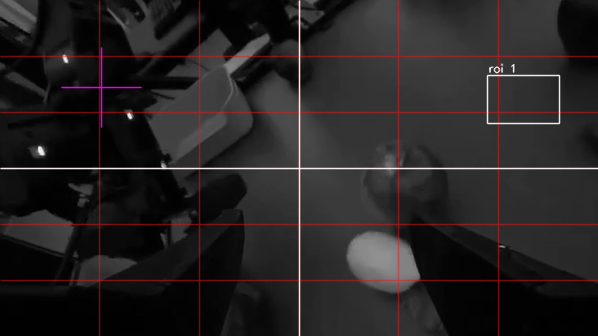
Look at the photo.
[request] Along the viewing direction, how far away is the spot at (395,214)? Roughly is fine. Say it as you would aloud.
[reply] Two hundred sixty-two millimetres.
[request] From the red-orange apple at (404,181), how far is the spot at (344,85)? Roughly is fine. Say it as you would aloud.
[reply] Two hundred seventy-four millimetres.
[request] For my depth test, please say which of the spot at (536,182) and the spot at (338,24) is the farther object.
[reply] The spot at (338,24).
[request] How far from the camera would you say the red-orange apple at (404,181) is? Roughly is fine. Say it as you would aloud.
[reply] Two hundred fifty-two millimetres.
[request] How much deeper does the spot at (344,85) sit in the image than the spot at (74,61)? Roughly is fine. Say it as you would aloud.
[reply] Two hundred twenty-four millimetres.
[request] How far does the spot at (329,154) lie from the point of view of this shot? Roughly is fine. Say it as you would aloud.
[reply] Four hundred twenty-seven millimetres.
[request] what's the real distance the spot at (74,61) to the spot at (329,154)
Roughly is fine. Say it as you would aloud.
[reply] Two hundred ninety-three millimetres.
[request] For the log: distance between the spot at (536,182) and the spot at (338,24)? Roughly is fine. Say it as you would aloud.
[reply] Four hundred fifty-one millimetres.
